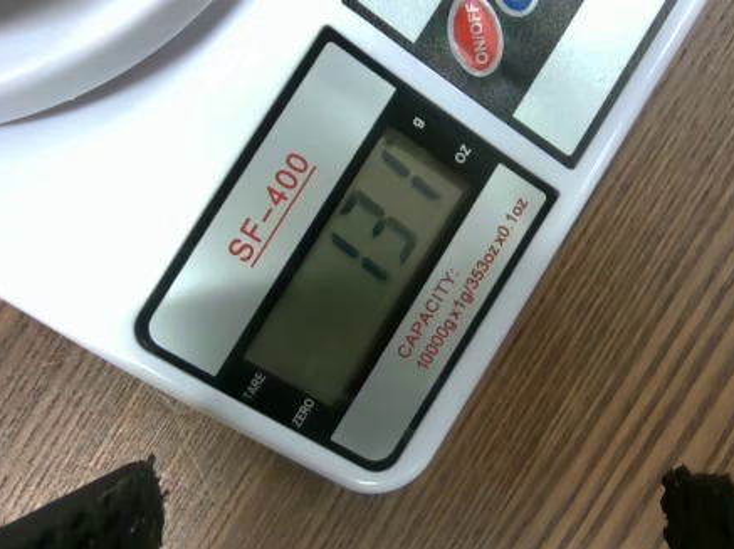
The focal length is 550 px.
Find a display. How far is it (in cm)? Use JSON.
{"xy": [316, 341], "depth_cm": 10.4}
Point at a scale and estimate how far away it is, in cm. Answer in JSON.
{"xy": [276, 220], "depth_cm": 10.1}
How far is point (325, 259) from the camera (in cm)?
10.3
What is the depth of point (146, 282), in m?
0.097
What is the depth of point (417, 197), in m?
0.106
